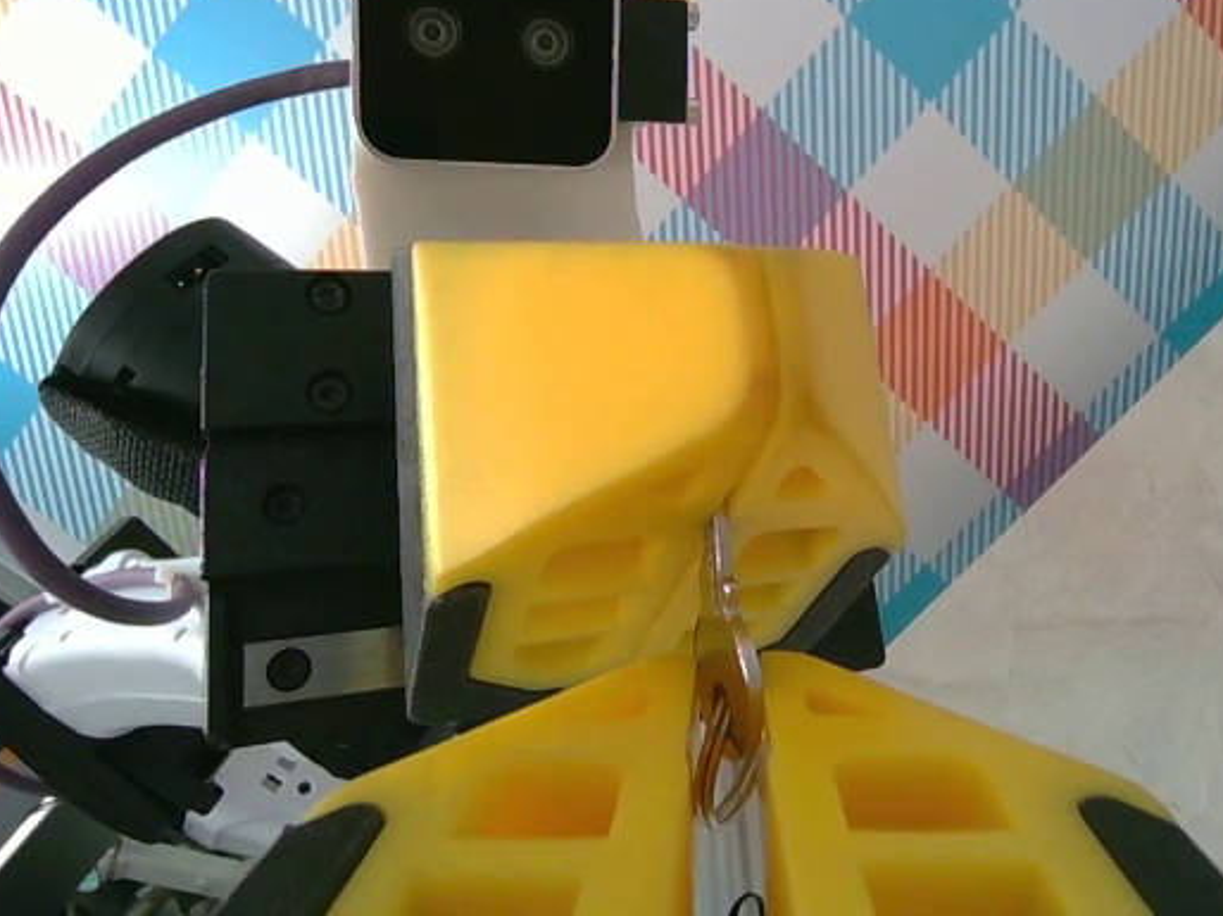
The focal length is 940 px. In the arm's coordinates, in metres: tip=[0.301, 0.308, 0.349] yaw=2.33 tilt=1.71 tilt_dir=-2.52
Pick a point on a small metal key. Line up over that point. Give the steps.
Small metal key: pixel (726, 691)
Where the gripper would land: (727, 700)
Gap right in the image ≈ 0.005 m
Gap up in the image ≈ -0.009 m
Image right, in the arm's axes = (cos(yaw), sin(yaw)) = (cos(2.33), sin(2.33)) = (-0.688, 0.725)
Image up, in the arm's axes = (-sin(yaw), cos(yaw)) = (-0.725, -0.688)
Move = gap right · image right + gap up · image up = 0.005 · (-0.688, 0.725) + (-0.009) · (-0.725, -0.688) = (0.003, 0.010) m
New position = tip + move = (0.301, 0.308) + (0.003, 0.010) = (0.304, 0.318) m
Length of the move = √(0.003² + 0.010²) = 0.010 m
Lined up already (within 0.02 m)? 0.010 < 0.02, so yes
